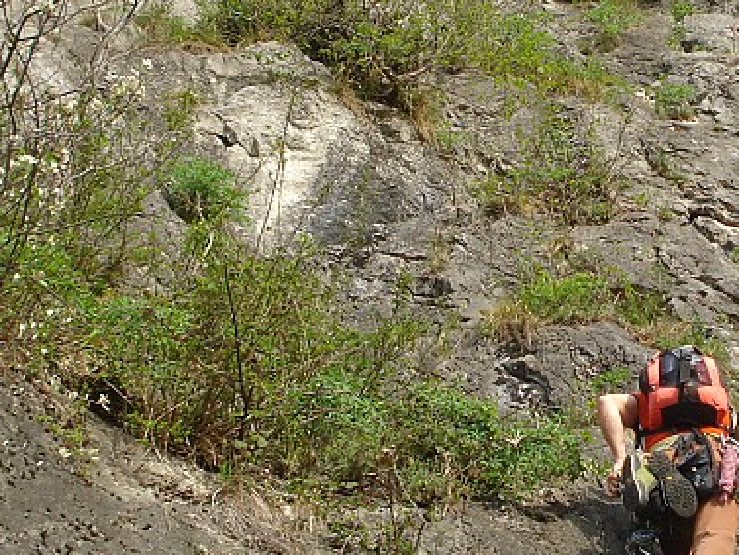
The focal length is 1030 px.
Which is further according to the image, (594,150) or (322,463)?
(594,150)

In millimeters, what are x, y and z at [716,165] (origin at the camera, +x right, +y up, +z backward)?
(2798, 892, -7949)

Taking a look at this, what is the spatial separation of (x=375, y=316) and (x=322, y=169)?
125cm

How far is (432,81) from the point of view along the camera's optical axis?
806cm

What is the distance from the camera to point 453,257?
22.3 feet

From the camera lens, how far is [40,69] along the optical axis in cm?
671

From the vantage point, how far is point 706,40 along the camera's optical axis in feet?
32.2

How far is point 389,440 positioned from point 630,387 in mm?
1490

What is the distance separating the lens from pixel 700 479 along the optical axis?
443 cm

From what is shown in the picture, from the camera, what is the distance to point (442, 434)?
198 inches

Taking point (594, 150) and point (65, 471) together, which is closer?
point (65, 471)

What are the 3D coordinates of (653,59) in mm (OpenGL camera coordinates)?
(2751, 2117, -9580)

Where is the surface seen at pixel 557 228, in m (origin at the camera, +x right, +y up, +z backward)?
(1.33, 0.34, -7.18)

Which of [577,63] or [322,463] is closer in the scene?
[322,463]

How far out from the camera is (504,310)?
6164mm

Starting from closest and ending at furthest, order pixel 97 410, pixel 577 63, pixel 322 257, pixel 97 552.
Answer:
pixel 97 552 < pixel 97 410 < pixel 322 257 < pixel 577 63

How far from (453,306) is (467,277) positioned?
0.99 feet

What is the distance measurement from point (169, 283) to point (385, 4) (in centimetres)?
358

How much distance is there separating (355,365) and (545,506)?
115 cm

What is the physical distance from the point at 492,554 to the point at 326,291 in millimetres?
1787

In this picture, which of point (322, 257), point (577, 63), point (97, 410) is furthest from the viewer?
point (577, 63)

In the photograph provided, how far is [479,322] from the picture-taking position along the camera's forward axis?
6.24 m

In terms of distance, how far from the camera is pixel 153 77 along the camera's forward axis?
7169 millimetres
